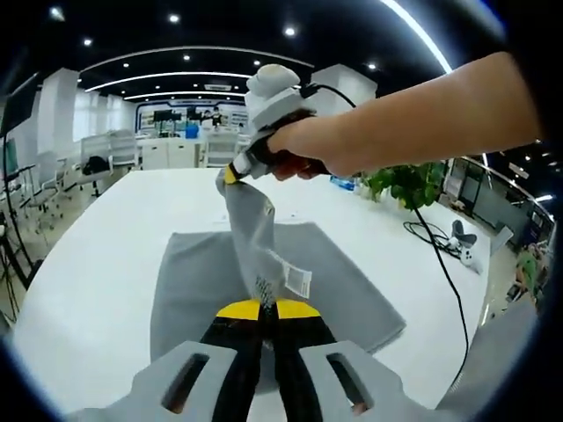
How far do you reckon the spot at pixel (308, 64) is from the spot at pixel (118, 218), in inches? Round it. Number only.
Answer: 176
How far do you reckon the spot at pixel (244, 320) is from the spot at pixel (286, 307), in inches? Round it. Number only.
Answer: 1
How far do you reckon the spot at pixel (149, 90) is from the spot at pixel (421, 195), in inches? Round it. Number only.
Answer: 282
Tell me how far into the scene the spot at pixel (286, 307) sits, measured from the camera. (Unit: inches) Round it. Number only.
Answer: 4
So how far away from us is the spot at pixel (421, 195) in this picture, in inches? Round it. Number only.
Answer: 23
